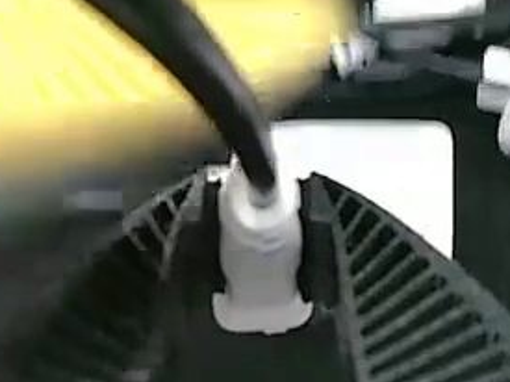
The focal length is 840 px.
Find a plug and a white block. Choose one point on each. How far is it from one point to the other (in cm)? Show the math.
Plug: pixel (256, 251), depth ≈ 11.9 cm
White block: pixel (377, 167), depth ≈ 19.3 cm
Difference in the image plane ≈ 2.3 cm
Depth difference = 19.3 − 11.9 = 7.4 cm
Distance = √(difference in the image plane² + depth difference²) = √(2.3² + 7.4²) = 7.7 cm
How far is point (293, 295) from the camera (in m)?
0.130
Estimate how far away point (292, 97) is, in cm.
20.9
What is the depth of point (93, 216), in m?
0.199
